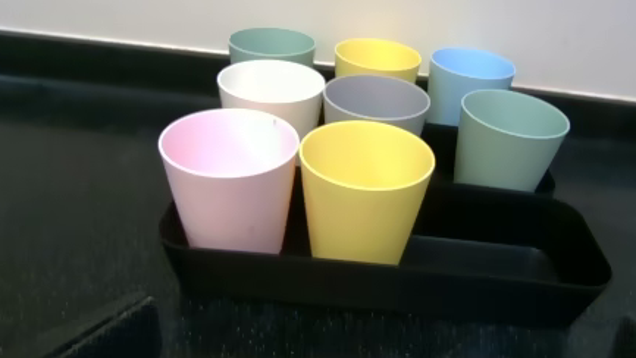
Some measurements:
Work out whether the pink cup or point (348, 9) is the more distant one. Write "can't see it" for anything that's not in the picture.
Point (348, 9)
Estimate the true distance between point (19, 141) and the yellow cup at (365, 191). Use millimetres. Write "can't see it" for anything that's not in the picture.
Approximately 342 millimetres
